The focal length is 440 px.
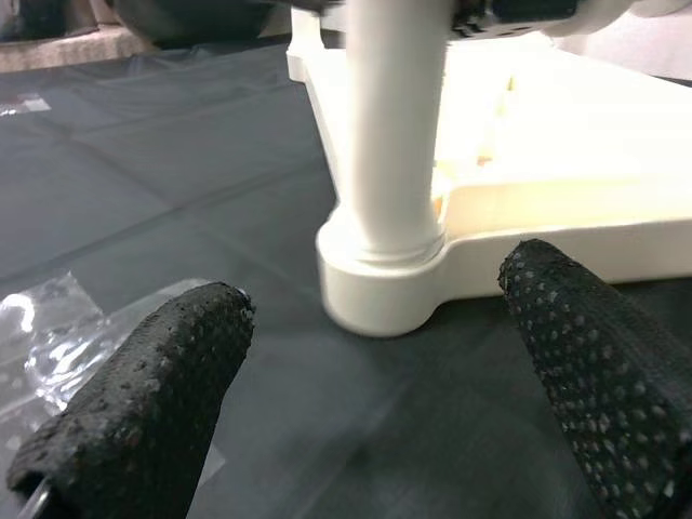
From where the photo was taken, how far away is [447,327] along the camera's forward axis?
18.9cm

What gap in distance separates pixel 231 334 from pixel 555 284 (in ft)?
0.21

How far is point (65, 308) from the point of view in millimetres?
201

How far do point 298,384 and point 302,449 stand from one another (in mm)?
27

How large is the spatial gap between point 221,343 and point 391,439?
0.09m

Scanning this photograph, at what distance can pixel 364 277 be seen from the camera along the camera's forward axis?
168 mm

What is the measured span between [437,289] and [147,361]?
0.14m

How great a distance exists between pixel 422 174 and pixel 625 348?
0.11 meters

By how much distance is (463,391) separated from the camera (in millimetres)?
162

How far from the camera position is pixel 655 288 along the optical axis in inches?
7.92

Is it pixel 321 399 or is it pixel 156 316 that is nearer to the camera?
pixel 156 316

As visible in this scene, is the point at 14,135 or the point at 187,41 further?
the point at 187,41

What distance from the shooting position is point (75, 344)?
18.2 cm

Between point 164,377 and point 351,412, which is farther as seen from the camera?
point 351,412

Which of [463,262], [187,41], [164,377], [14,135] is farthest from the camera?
[187,41]

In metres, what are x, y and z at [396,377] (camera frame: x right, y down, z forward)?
(0.016, 0.045, 0.168)

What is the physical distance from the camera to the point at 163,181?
317 mm

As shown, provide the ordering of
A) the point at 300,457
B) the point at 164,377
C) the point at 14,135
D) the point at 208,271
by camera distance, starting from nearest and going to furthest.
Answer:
the point at 164,377
the point at 300,457
the point at 208,271
the point at 14,135

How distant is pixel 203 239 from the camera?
0.822 ft

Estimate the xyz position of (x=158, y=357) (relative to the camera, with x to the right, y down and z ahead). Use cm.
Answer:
(-2.9, 1.5, 6.6)

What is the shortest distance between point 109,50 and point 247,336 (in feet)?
3.65

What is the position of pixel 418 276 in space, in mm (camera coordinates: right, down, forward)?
(25, 7, 170)

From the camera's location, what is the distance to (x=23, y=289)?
212 mm
